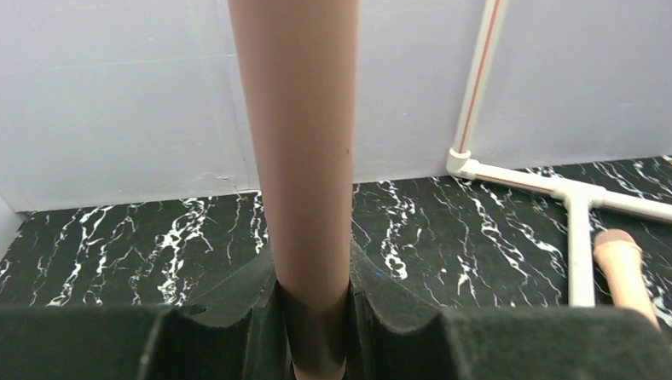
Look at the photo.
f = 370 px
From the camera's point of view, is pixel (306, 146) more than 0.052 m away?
Yep.

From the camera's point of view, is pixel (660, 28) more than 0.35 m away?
Yep.

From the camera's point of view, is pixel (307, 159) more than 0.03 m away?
Yep.

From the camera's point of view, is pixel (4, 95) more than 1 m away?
Nope.

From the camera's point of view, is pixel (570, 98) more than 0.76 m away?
Nope.

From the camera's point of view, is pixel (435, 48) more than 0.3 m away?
Yep.

